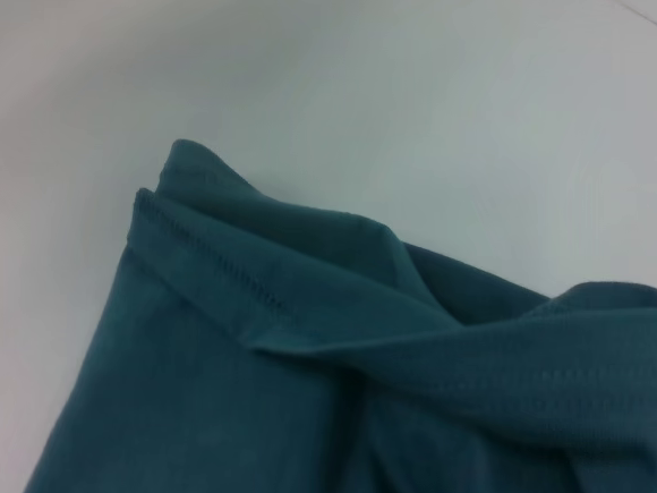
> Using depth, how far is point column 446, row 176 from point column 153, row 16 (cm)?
15.9 centimeters.
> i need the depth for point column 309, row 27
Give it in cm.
32.9 centimeters.
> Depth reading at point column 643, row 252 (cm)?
28.3 centimeters.
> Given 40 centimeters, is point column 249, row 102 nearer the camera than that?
Yep.
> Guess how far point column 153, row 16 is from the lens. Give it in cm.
32.7 centimeters.
